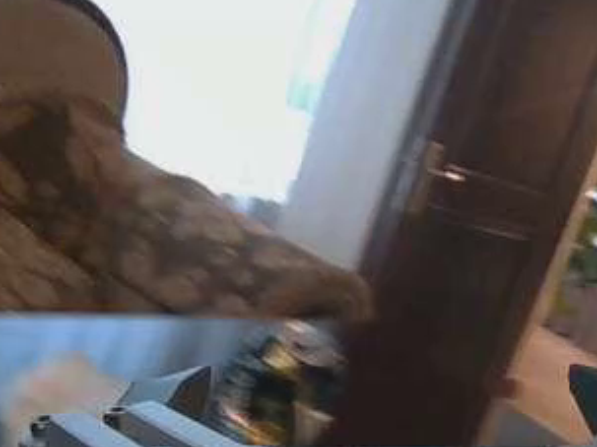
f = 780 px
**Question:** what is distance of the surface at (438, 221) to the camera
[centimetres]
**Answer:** 247.8

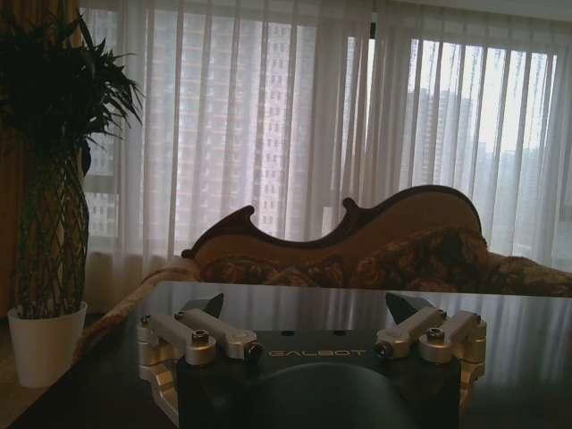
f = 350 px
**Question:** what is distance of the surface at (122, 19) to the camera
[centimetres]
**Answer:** 233.9

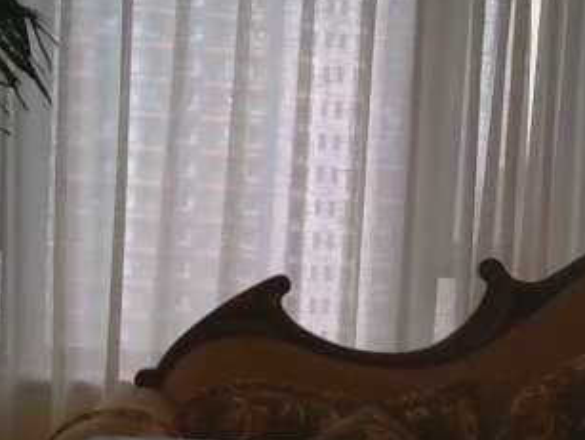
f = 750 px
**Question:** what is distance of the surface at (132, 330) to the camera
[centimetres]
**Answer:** 250.0

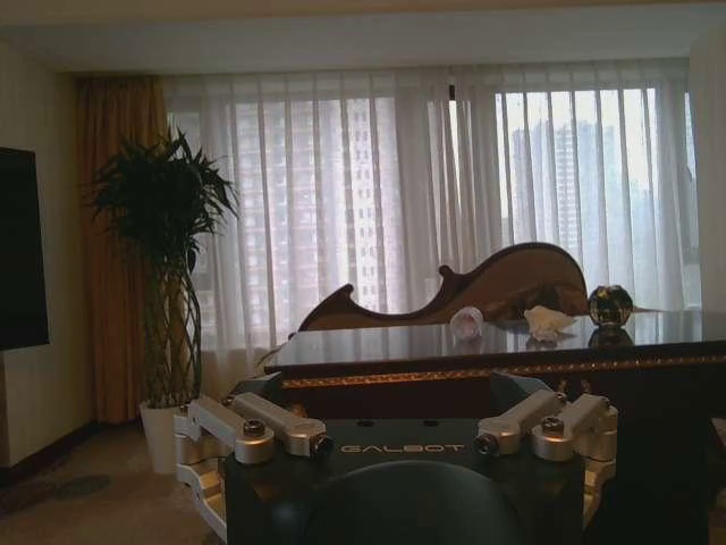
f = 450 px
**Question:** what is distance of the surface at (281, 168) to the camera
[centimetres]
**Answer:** 307.5

